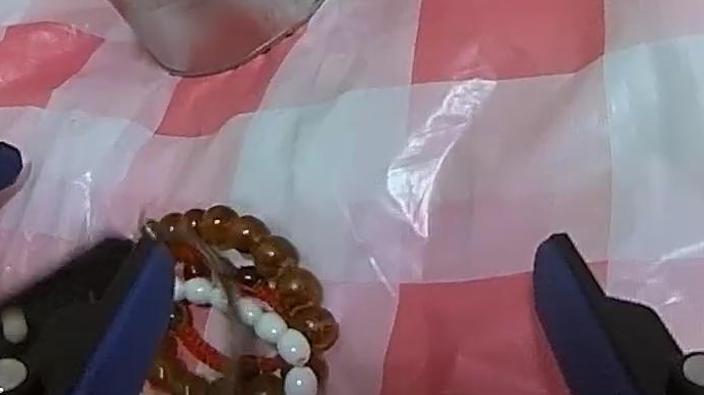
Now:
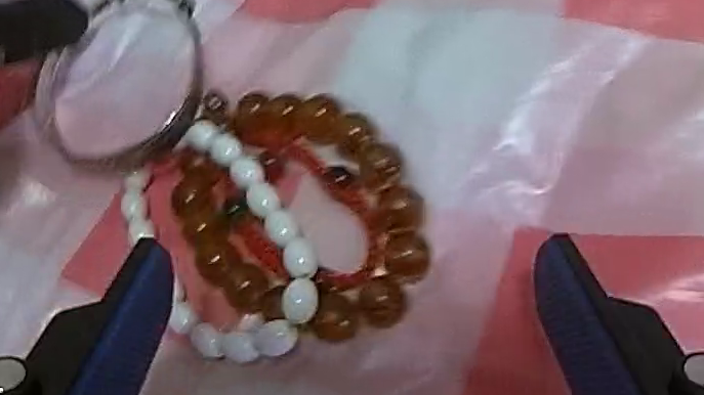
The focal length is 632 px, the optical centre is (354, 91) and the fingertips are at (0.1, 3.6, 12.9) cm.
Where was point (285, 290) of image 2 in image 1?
[216, 378]
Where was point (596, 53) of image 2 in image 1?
[450, 109]
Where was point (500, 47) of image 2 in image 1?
[362, 125]
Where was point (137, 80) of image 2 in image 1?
[79, 211]
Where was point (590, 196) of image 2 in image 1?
[457, 248]
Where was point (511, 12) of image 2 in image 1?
[369, 90]
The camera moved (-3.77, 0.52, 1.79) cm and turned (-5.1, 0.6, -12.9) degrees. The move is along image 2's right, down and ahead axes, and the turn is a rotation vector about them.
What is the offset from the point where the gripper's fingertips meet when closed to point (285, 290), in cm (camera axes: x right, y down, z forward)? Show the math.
Match in image 1: (216, 378)
Lens distortion: too large to triangulate
Depth by eye ~ 14.1 cm
Right of the camera ~ -1.6 cm
Down from the camera ~ 4.6 cm
From the fingertips = (right, down, depth) - fingertips = (-1.6, 4.6, 14.1) - (0.1, 3.6, 12.9) = (-1.7, 1.0, 1.2) cm
Would the fingertips close on that exact spot? maybe
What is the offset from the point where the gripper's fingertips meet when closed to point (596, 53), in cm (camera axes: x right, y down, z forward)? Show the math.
Match in image 1: (450, 109)
Lens distortion: too large to triangulate
Depth by eye ~ 15.2 cm
Right of the camera ~ 6.2 cm
Down from the camera ~ -1.0 cm
From the fingertips = (right, down, depth) - fingertips = (6.2, -1.0, 15.2) - (0.1, 3.6, 12.9) = (6.1, -4.6, 2.3) cm
Would the fingertips close on that exact spot? no
